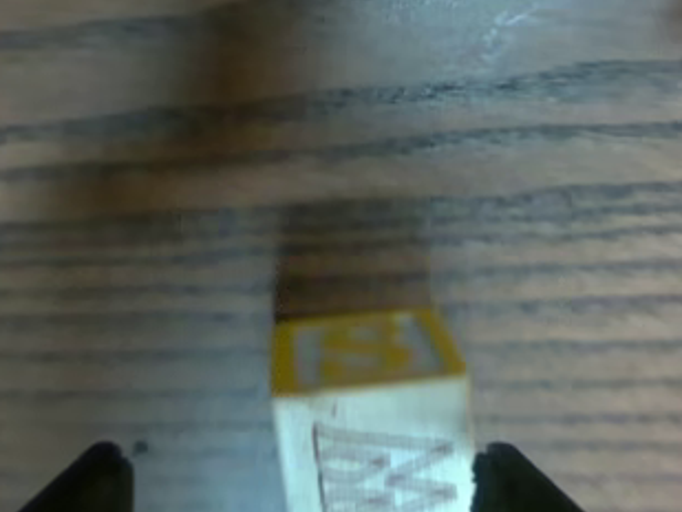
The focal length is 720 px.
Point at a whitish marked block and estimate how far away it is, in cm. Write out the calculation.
Pixel: (365, 369)
Opposite edges: (279, 447), (470, 432)
Span in the image = sqrt((470 - 279)^2 + (447 - 432)^2) = 192 px
Actual span ≈ 2.6 cm
Depth = focal length * actual span / span in the image = 720 * 2.6 / 192 = 9.8 cm
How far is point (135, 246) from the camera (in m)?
0.13
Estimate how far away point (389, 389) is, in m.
0.10
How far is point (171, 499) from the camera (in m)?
0.14
